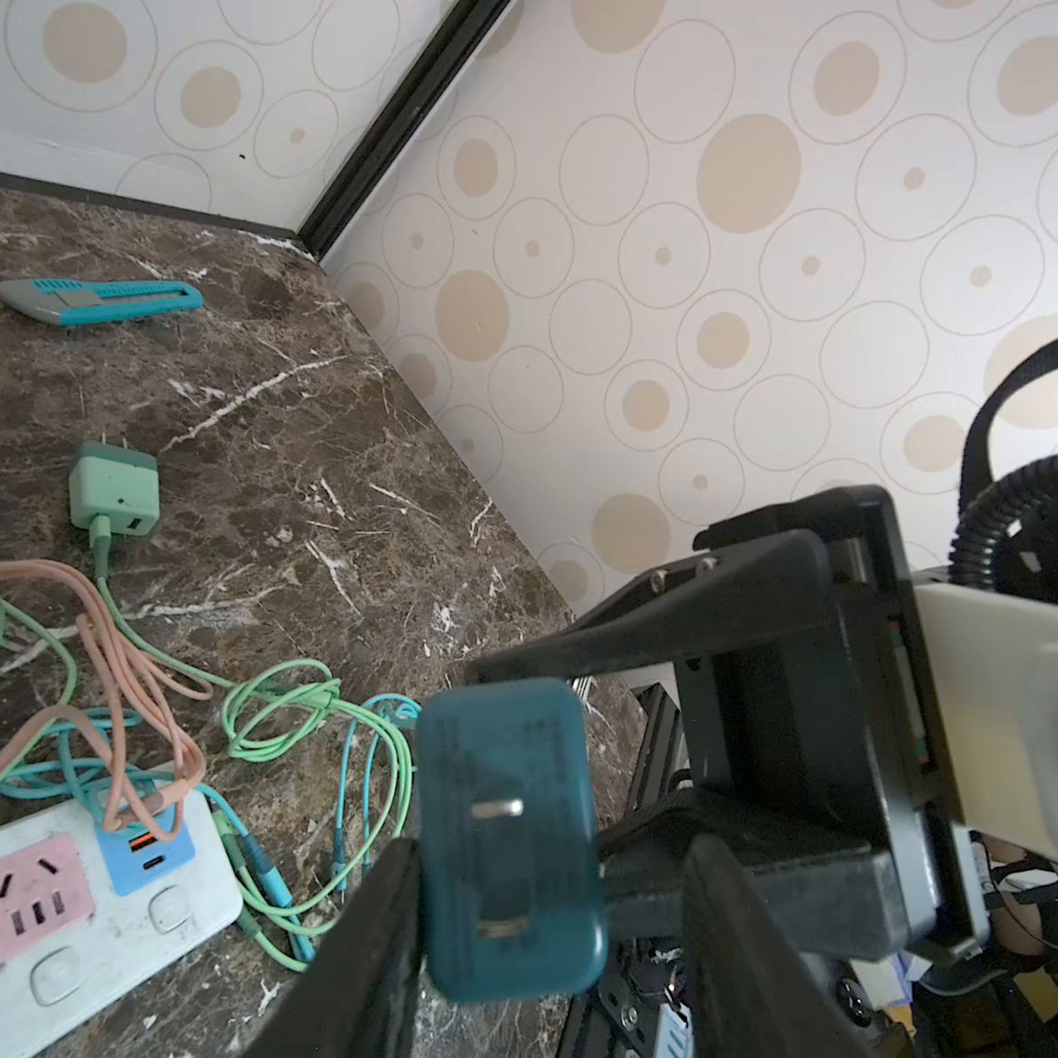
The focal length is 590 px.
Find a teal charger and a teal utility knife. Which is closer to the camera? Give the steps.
Teal charger: at (516, 912), depth ≈ 8.5 cm
Teal utility knife: at (69, 302), depth ≈ 40.6 cm
Compare the depths: 8.5 < 40.6
Closer to the camera: teal charger
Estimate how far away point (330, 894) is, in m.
0.35
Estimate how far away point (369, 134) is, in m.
0.71
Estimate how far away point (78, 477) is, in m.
0.34
